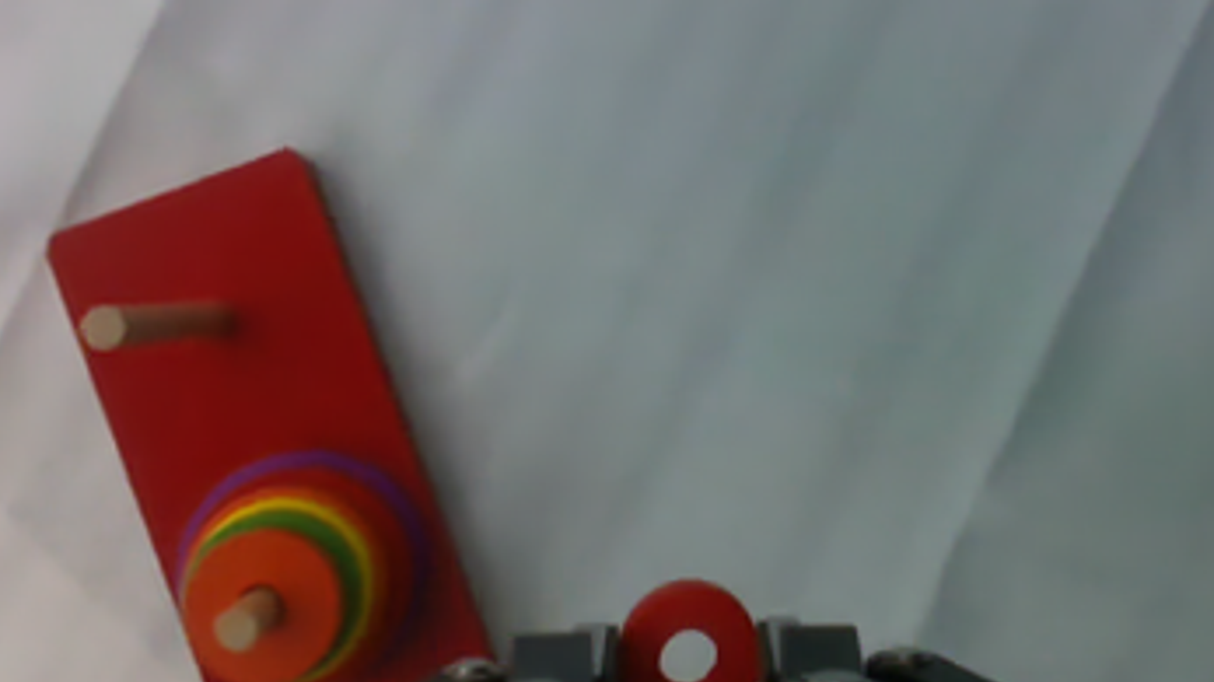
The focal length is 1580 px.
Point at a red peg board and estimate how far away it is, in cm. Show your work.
Location: (257, 393)
Edge pixels: (141, 504), (397, 409)
Size in pixels = √((397 - 141)² + (504 - 409)²) = 273 px
Actual size ≈ 5.8 cm
Depth = focal length · actual size / size in pixels = 1580 · 5.8 / 273 = 33.6 cm
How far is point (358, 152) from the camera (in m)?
0.363
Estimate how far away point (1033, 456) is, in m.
0.362
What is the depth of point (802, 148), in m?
0.366
